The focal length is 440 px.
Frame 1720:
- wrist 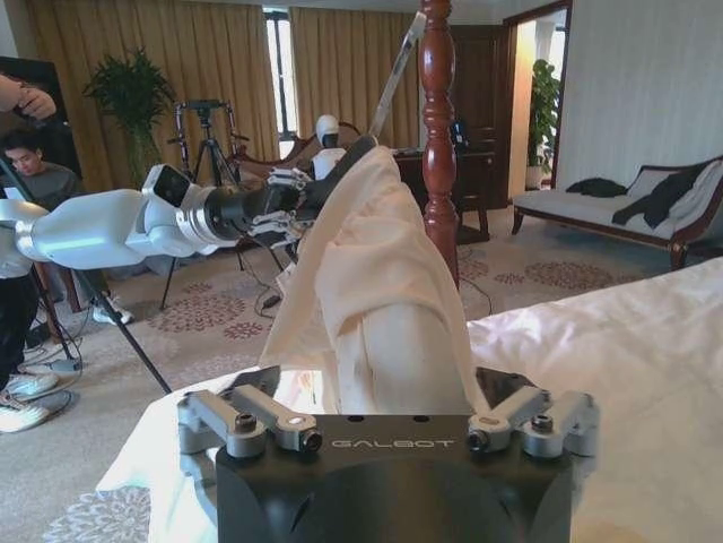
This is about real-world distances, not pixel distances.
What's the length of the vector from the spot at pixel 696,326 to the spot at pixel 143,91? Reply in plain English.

Best guess: 4.48 meters.

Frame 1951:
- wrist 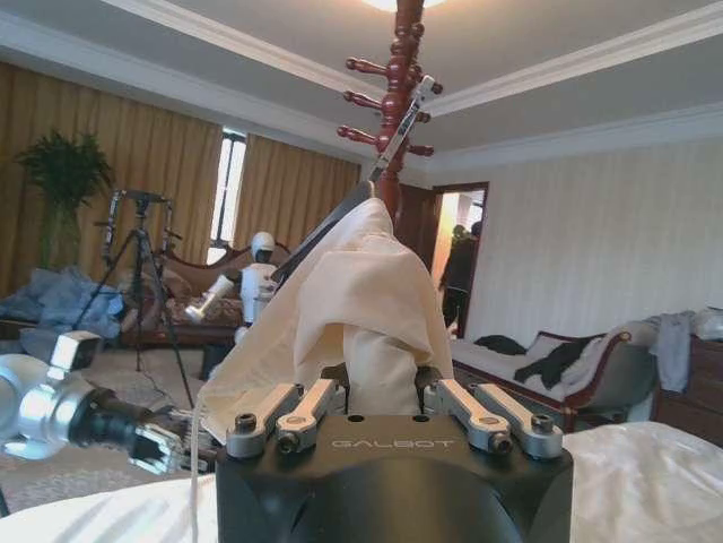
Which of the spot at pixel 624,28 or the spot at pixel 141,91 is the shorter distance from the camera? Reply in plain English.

The spot at pixel 624,28, I think.

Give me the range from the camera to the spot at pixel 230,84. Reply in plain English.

It's roughly 4.28 meters from the lens.

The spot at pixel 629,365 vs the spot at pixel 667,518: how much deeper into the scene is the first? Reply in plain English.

2.09 meters more distance.

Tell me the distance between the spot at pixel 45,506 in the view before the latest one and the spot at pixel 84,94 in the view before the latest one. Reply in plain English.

Roughly 4.06 meters.

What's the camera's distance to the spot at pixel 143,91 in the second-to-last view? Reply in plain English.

Around 4.03 meters.

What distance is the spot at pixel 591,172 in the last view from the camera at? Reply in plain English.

3.93 meters or so.

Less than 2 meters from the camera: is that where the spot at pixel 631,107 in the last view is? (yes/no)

No.

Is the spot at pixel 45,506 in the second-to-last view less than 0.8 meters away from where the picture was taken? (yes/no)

No.

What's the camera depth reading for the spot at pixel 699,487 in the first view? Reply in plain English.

The depth is 0.56 meters.

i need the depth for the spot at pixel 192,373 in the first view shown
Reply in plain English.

Roughly 2.11 meters from the viewpoint.

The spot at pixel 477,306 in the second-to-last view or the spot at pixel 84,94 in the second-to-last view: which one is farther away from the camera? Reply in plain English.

The spot at pixel 84,94 in the second-to-last view is the farther one.

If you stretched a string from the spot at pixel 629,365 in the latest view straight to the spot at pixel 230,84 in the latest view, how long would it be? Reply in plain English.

Around 4.16 meters, point to point.

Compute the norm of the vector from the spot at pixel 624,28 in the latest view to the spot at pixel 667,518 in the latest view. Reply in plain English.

Estimated: 2.79 meters.

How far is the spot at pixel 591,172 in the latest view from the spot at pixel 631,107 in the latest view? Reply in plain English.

0.67 meters or so.

